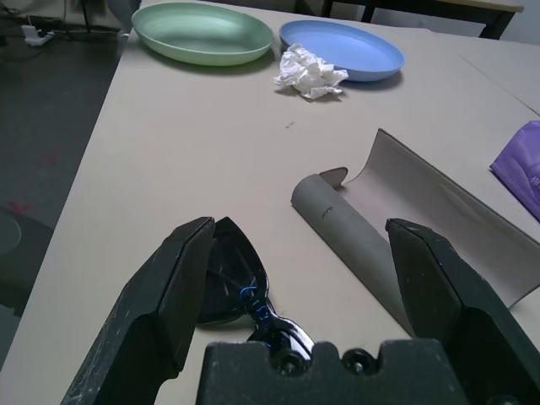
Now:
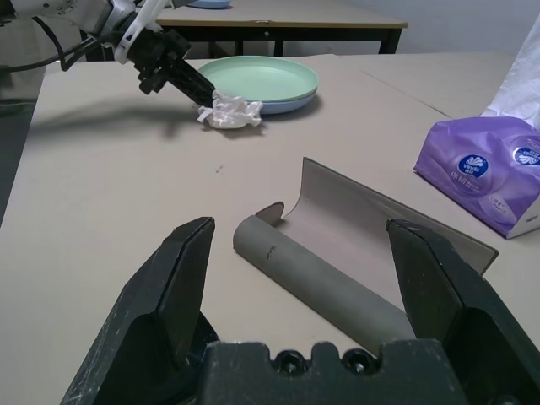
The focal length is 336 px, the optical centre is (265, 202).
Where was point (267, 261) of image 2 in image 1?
[322, 220]
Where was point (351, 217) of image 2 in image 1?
[413, 198]
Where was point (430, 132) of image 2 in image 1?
[520, 131]
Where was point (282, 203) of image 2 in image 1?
[346, 169]
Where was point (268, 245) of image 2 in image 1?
[326, 205]
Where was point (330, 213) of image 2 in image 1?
[392, 190]
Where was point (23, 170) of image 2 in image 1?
[112, 92]
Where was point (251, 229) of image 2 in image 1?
[312, 186]
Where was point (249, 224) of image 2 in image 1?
[311, 182]
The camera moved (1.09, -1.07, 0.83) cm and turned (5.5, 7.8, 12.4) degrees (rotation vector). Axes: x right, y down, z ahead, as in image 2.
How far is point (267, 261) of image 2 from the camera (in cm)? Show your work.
Same point in image 1: (322, 220)
Lens distortion: small
Without the rotation = (322, 220) rotated by (-5.5, -7.8, -12.4) degrees = (282, 244)
Parallax in y = 244 - 261 = -17 px
Pixels from centre = 244 - 202 = 42 px
Depth = (focal length * move down - pixels from centre * move ahead) / parallax = (336 * (-1.07) - 42 * 0.83) / (-17) = (-359.52 - 34.86) / (-17) = -394.38 / (-17) = 23.2 cm
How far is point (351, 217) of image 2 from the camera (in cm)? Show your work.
Same point in image 1: (413, 198)
Lens distortion: small
Without the rotation = (413, 198) rotated by (-5.5, -7.8, -12.4) degrees = (361, 204)
Parallax in y = 204 - 217 = -13 px
Pixels from centre = 204 - 202 = 2 px
Depth = (focal length * move down - pixels from centre * move ahead) / parallax = (336 * (-1.07) - 2 * 0.83) / (-13) = (-359.52 - 1.66) / (-13) = -361.18 / (-13) = 27.8 cm
